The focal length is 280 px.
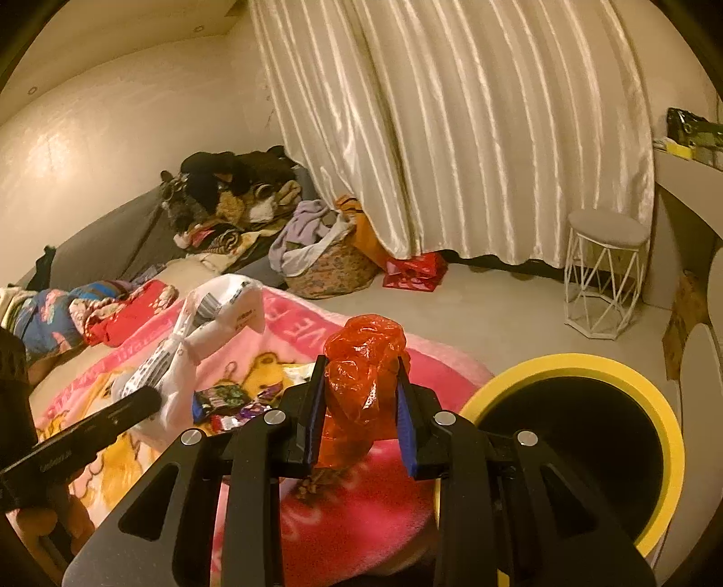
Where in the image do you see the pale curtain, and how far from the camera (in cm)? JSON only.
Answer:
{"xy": [451, 126], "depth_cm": 106.2}

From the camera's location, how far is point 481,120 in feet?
3.122

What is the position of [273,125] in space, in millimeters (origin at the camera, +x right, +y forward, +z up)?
(-685, 1818, 1353)

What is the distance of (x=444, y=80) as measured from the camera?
3.083 feet

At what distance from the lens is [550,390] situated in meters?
0.254

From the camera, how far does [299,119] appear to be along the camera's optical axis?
158.9 cm

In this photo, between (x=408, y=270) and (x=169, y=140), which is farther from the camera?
(x=169, y=140)

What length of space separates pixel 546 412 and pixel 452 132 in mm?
1238

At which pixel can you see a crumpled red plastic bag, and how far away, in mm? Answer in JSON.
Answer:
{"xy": [361, 383], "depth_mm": 105}

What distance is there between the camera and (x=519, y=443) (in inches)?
2.49

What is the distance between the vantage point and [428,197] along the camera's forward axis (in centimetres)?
136.3

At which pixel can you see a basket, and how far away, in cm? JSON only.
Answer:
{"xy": [329, 266], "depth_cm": 150.7}

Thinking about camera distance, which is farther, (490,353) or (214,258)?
(214,258)

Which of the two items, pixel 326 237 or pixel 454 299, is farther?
pixel 326 237

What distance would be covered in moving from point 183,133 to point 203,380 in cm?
247.4

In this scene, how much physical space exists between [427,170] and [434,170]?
4.2 centimetres

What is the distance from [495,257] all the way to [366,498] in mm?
1447

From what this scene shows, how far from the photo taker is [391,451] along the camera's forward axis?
25.4cm

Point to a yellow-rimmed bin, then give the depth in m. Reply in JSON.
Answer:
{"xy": [583, 366], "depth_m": 0.234}

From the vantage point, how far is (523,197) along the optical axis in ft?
3.407

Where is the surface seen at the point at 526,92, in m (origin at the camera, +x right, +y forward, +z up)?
(0.689, 0.755, 0.843)

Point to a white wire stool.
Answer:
(603, 276)

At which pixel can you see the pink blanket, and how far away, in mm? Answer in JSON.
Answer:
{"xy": [361, 510], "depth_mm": 204}
